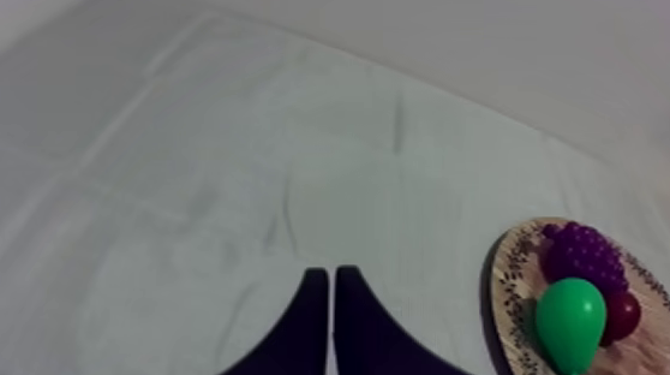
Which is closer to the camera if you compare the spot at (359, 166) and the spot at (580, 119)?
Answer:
the spot at (359, 166)
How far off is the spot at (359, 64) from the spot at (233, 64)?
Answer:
around 7.2 in
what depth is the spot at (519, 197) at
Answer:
around 20.3 in
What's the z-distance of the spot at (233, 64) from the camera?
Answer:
around 21.6 in
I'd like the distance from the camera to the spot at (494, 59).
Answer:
around 24.6 in
